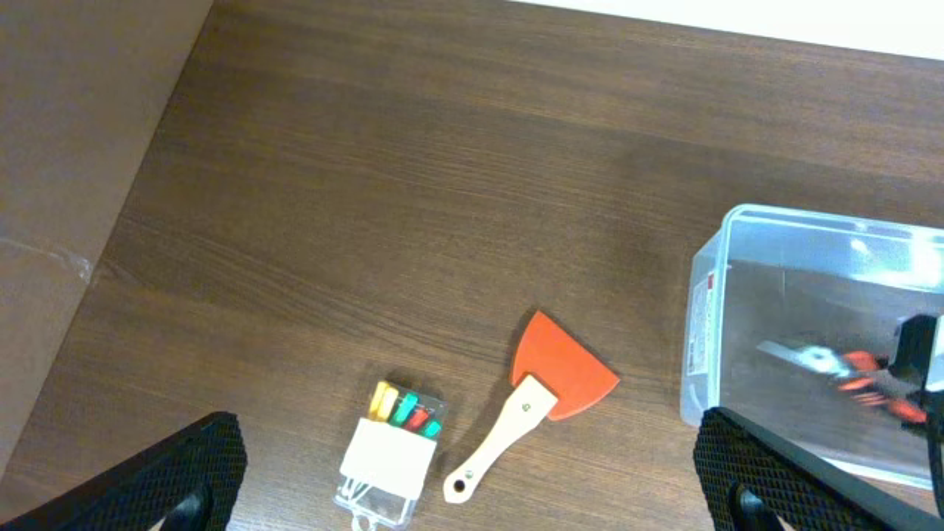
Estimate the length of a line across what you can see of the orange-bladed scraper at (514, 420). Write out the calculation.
Real span ≈ 18.0 cm
Endpoints: (445, 500), (579, 345)
Apparent span = √((579 - 445)² + (500 - 345)²) = 205 px
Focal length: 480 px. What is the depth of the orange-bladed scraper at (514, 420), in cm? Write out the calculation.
Distance = focal length · real span / apparent span = 480 · 18.0 / 205 = 42.1 cm
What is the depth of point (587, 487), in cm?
41.7
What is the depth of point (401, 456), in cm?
41.0
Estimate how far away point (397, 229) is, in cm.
49.7
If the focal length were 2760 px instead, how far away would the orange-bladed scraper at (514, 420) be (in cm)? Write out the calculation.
Distance = focal length · real span / apparent span = 2760 · 18.0 / 205 = 242.3 cm
